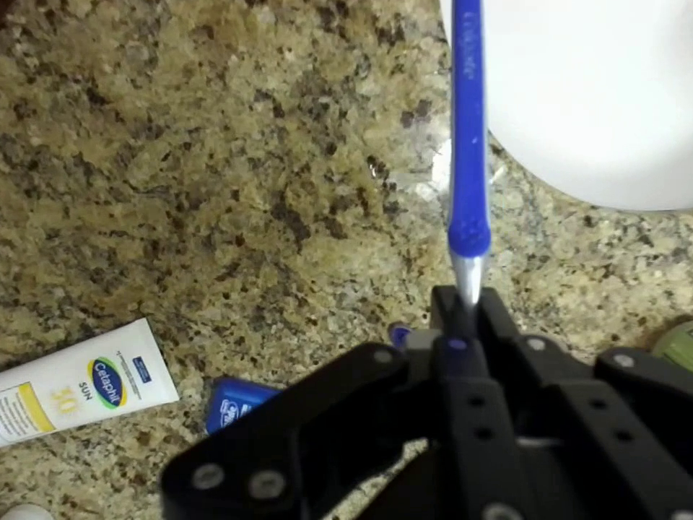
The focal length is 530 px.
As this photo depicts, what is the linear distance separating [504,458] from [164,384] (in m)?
0.31

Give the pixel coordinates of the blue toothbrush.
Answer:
(468, 145)

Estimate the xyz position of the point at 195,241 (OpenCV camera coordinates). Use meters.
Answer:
(-0.093, -0.011, 0.332)

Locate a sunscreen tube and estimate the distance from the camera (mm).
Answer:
[51,393], 340 mm

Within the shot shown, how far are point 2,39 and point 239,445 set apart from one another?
1.018 feet

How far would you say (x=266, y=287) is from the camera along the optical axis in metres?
0.34

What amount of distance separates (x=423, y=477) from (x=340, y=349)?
268mm

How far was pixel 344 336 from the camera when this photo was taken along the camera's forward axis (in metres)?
0.35

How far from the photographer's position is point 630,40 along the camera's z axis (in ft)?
1.02

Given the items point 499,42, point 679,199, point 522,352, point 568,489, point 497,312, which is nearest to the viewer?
point 568,489

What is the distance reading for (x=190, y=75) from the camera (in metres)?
0.31

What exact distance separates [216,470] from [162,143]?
0.27m

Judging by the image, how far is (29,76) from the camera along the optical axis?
12.06 inches

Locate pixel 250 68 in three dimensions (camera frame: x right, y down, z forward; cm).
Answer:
(-5.4, -10.8, 30.5)

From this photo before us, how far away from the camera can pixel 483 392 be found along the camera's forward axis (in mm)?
99

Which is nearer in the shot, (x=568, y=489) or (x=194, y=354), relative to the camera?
(x=568, y=489)

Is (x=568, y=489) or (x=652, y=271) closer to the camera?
(x=568, y=489)

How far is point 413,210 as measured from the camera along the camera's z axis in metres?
0.33

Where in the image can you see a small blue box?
(238, 402)

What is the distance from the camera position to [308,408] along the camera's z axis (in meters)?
0.10
